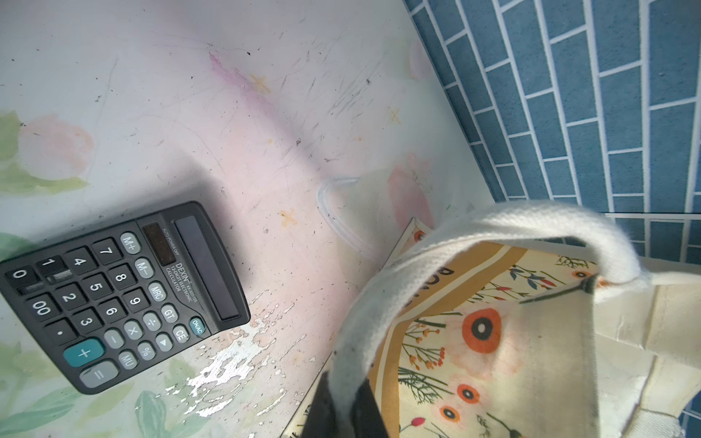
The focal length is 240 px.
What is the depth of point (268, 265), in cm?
29.3
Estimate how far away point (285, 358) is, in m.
0.319
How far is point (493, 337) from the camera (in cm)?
16.9
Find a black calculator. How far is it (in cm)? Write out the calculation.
Position in the image: (118, 297)
Endpoints: (95, 231), (155, 363)
Size in pixels = √((155 − 95)² + (363 − 231)²) = 145 px
Real size ≈ 11.9 cm
Depth = focal length × real size ÷ size in pixels = 240 × 11.9 ÷ 145 = 19.7 cm
